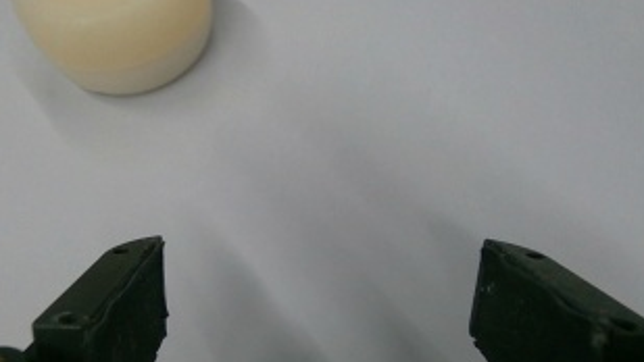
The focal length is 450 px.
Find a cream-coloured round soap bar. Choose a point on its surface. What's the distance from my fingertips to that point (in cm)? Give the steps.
Where the fingertips would meet: pixel (309, 265), depth ≈ 11.2 cm
Cream-coloured round soap bar: pixel (119, 32), depth ≈ 14.0 cm
Ahead = object depth - fingertip depth = 14.0 - 11.2 = 2.8 cm
Right of the fingertips ≈ -5.7 cm
Down from the fingertips ≈ -7.1 cm
Straight-line distance = √(ahead² + right² + down²) = √(2.8² + (-5.7)² + (-7.1)²) = 9.5 cm
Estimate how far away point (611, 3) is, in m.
0.164
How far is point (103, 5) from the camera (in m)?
0.139
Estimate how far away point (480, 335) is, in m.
0.095
